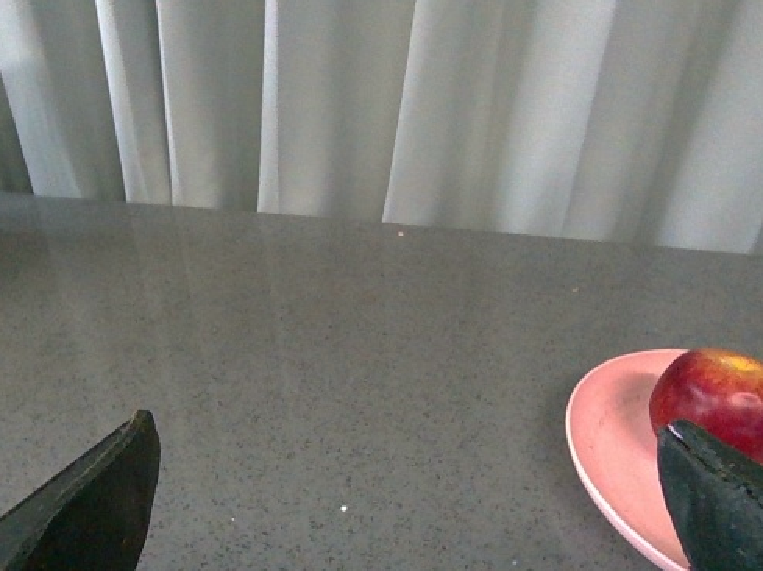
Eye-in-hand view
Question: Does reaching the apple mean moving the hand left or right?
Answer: right

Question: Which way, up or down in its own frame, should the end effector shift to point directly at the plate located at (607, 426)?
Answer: down

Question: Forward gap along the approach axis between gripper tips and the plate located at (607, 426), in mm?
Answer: about 262 millimeters

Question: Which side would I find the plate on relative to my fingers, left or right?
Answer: right

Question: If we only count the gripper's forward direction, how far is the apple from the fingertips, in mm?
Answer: about 227 millimeters

